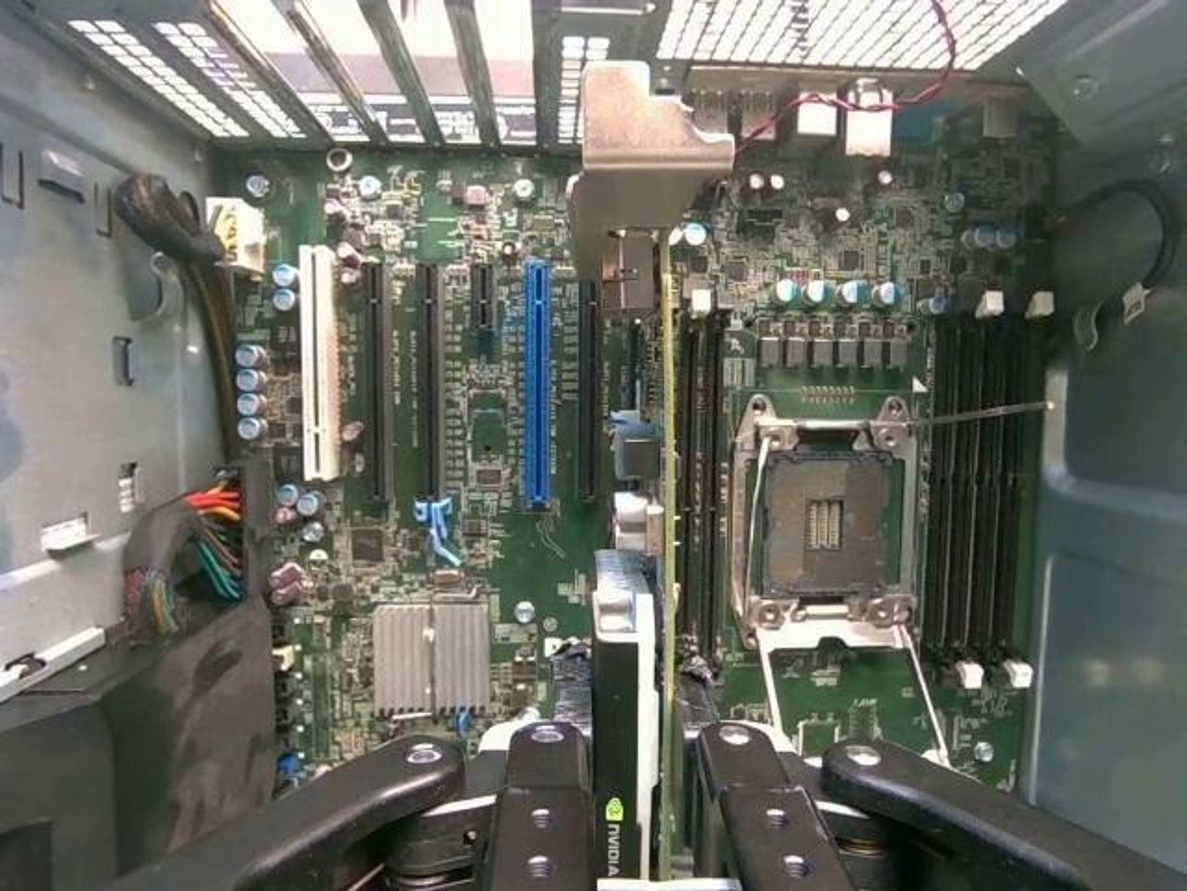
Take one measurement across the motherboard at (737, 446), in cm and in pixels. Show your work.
Real size ≈ 31.7 cm
Edge pixels: (243, 439), (1035, 451)
Size in pixels = √((1035 − 243)² + (451 − 439)²) = 792 px
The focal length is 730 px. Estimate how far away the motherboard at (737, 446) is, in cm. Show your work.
Distance = focal length × real size / size in pixels = 730 × 31.7 / 792 = 29.2 cm
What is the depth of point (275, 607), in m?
0.283
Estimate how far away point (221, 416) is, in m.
0.279
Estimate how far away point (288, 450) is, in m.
0.279
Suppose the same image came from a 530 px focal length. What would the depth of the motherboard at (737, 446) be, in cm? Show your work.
Distance = focal length × real size / size in pixels = 530 × 31.7 / 792 = 21.2 cm
